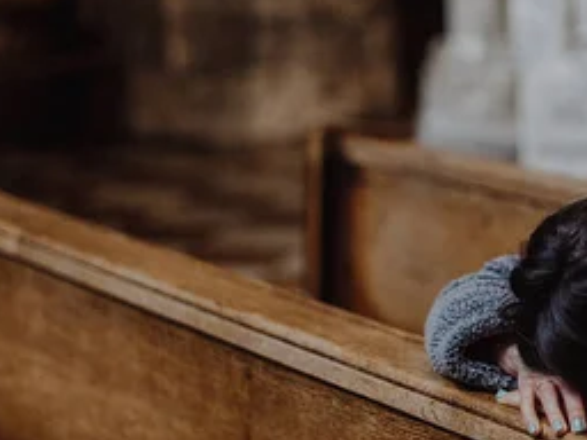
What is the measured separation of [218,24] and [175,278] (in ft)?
18.5

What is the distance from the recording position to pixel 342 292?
3.62 meters

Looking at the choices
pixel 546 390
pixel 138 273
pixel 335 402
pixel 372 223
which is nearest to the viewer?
pixel 546 390

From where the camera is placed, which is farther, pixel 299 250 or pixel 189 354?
pixel 299 250

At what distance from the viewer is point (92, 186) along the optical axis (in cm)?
663

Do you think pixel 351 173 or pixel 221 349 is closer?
pixel 221 349

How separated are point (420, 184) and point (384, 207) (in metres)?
0.15

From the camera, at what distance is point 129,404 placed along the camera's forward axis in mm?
2290

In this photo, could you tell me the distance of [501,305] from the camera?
1.63 metres

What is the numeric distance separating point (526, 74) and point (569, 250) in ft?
11.9

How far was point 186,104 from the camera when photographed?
7818mm

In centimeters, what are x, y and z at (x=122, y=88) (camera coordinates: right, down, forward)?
(-74, -57, 800)

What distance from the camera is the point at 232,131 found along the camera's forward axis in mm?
7755

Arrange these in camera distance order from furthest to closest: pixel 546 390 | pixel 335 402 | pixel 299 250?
pixel 299 250 > pixel 335 402 > pixel 546 390

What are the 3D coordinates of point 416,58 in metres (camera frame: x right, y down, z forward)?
(0.59, -0.78, 8.75)

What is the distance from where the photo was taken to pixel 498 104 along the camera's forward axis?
5.13 metres

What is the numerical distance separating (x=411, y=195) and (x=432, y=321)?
169 cm

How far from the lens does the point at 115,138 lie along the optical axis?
26.1 ft

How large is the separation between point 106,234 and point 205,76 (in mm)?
5253

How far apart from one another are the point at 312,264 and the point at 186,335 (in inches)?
57.7

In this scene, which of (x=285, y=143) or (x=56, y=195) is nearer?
(x=56, y=195)

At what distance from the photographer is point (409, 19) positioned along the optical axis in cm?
873

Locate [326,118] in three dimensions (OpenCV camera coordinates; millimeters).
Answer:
(143, -439, 7882)
